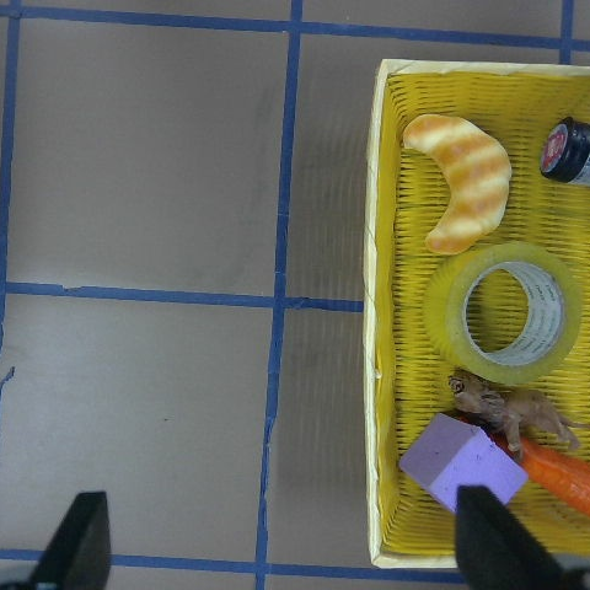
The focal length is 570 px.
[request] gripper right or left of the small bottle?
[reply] left
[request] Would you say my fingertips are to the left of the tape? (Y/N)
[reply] Y.
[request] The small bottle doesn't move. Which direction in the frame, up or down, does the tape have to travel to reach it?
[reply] up
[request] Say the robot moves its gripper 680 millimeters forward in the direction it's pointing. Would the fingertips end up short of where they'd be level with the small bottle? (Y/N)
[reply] N.
